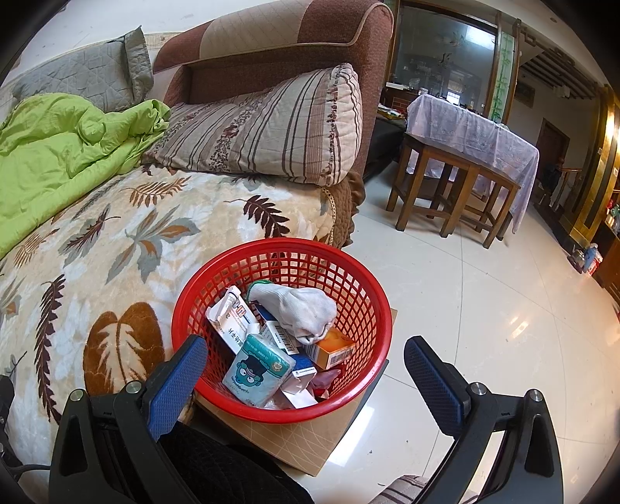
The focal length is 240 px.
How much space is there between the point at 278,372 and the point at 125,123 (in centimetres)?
72.3

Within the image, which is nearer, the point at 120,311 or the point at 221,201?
the point at 120,311

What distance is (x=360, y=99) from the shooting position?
434 mm

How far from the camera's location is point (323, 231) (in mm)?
468

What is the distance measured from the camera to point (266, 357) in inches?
8.59

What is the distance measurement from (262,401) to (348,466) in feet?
1.360

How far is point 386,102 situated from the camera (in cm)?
217.5

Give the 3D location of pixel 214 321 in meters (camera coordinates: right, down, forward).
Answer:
(-0.099, 0.058, 0.239)

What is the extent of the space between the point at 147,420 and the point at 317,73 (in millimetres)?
638

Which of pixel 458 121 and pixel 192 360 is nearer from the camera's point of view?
pixel 192 360

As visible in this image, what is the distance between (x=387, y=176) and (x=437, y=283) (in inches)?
45.07

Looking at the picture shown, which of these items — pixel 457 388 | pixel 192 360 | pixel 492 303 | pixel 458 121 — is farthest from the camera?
pixel 458 121

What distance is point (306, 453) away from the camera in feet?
0.828

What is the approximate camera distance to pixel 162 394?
6.3 centimetres

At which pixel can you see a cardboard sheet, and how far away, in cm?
(310, 438), 27.0 cm

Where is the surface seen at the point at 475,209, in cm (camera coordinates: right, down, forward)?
(112.2, -38.7, 124.9)

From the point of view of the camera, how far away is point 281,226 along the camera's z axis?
364 millimetres

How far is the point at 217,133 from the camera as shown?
487 millimetres
